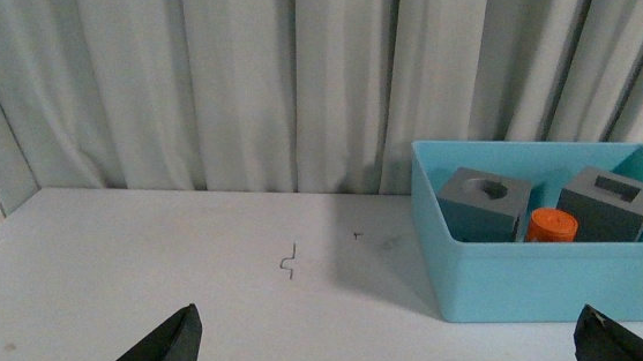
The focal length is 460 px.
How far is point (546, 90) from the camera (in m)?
0.596
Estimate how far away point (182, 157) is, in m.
0.649
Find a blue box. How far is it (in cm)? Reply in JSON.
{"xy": [469, 291], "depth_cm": 43.0}
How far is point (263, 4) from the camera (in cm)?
52.4
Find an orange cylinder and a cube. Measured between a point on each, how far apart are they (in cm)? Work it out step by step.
Orange cylinder: at (551, 225), depth: about 46.7 cm
Cube: at (612, 207), depth: about 49.6 cm
Gap across the image: about 8.3 cm
Depth gap = 49.6 - 46.7 = 2.9 cm
Straight-line distance = sqrt(gap across the image^2 + depth gap^2) = sqrt(8.3^2 + 2.9^2) = 8.8 cm
